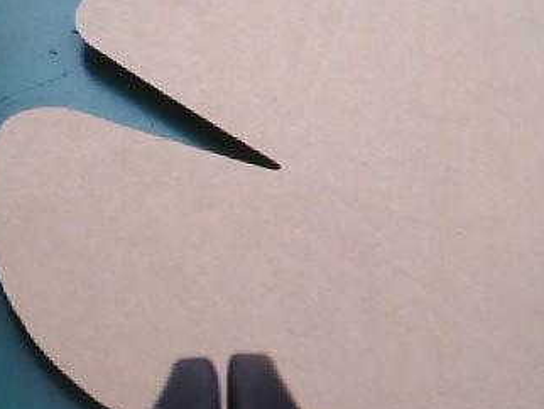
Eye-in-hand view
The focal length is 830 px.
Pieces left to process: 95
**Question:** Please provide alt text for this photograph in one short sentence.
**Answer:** A flat, pale brown sheet with rounded edges and a narrow V-shaped notch lies on a teal surface in front of two dark gripper fingers.

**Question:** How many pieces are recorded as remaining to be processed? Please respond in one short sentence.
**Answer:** There are 95 pieces left to process.

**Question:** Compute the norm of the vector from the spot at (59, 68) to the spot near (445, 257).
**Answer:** It's about 5.4 in.

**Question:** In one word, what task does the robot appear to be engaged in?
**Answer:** Unclear

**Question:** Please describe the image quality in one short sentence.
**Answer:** The image is somewhat soft and grainy, with slight blur on the gripper's fingers.

